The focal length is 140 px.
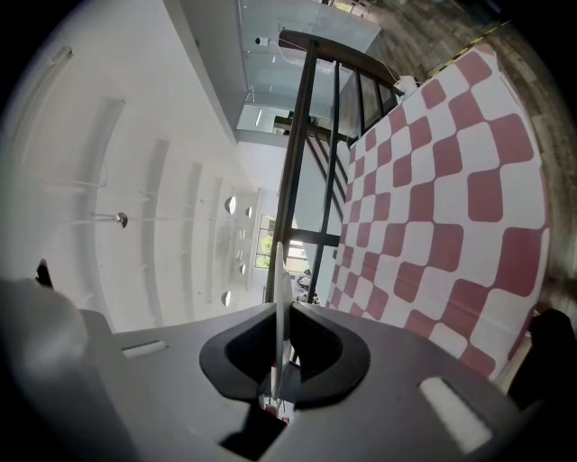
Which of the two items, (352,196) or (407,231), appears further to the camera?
(352,196)

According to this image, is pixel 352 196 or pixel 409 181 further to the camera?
pixel 352 196

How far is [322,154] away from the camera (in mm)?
2085

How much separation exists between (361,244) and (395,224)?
14.2cm

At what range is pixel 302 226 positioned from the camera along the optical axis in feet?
6.667

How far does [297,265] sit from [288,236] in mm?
6048

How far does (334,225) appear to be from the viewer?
2040 millimetres

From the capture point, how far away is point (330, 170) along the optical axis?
64.6 cm

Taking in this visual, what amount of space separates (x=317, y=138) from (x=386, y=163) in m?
2.229

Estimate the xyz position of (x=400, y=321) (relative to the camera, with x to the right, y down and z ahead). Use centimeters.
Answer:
(24.7, 19.6, 22.0)

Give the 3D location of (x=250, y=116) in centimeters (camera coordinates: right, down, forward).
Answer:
(-108.9, -325.2, 305.6)

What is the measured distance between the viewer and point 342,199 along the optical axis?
2018 mm

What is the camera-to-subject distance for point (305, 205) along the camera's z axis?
6.668 ft

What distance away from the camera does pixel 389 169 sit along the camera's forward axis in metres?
0.322

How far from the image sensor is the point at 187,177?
9.879 ft

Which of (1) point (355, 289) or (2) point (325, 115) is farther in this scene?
(2) point (325, 115)

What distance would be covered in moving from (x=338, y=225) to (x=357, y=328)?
83.67 inches
